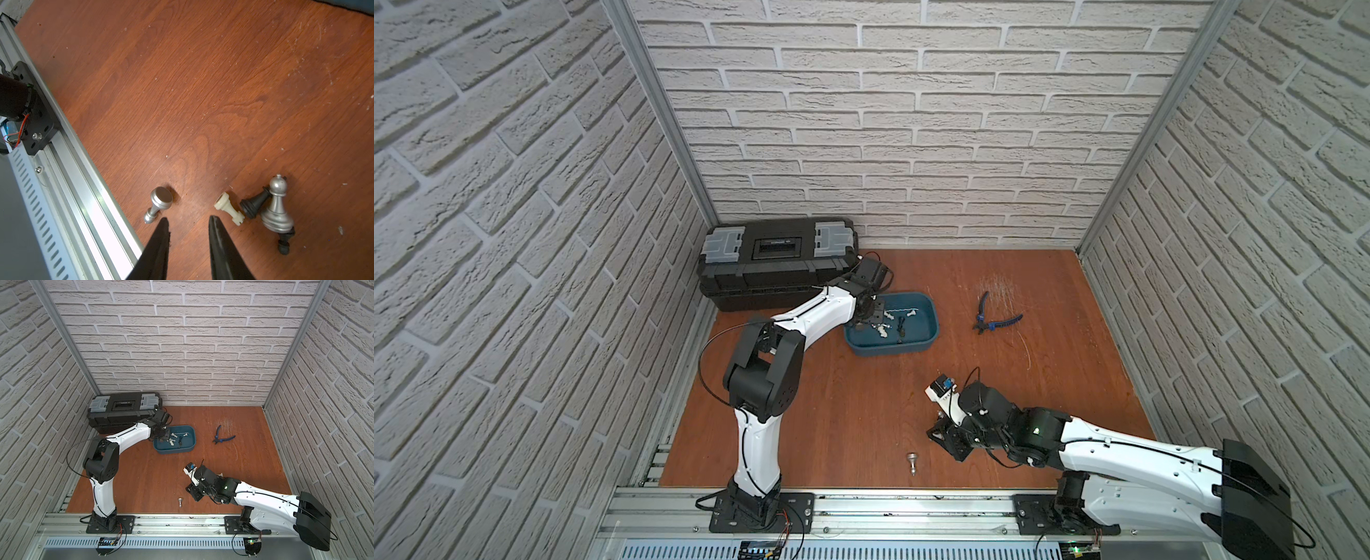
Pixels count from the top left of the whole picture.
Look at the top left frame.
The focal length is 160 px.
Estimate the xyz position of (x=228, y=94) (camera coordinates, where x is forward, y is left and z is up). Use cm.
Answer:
(17.9, -4.8, 4.9)

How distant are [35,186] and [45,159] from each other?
41 millimetres

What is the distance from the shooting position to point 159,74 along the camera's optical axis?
218 mm

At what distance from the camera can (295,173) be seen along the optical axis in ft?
0.477

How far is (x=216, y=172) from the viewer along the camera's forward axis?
0.169 meters

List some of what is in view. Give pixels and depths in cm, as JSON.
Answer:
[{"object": "silver pawn", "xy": [157, 203], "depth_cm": 16.4}]

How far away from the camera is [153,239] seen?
77 mm

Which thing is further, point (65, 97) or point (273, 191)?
point (65, 97)

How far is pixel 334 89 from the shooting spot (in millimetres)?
146

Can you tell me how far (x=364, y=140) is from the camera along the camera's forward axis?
0.132 metres

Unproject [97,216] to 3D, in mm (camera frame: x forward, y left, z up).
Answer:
(208, 116, -92)

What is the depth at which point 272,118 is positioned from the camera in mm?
159

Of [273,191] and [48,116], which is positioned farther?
[48,116]

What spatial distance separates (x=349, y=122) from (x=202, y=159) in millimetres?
140

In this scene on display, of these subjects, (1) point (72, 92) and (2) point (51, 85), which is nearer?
(1) point (72, 92)

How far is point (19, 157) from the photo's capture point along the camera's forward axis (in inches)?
10.91

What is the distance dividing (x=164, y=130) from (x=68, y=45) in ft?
0.889

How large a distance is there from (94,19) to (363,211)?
1.447 ft
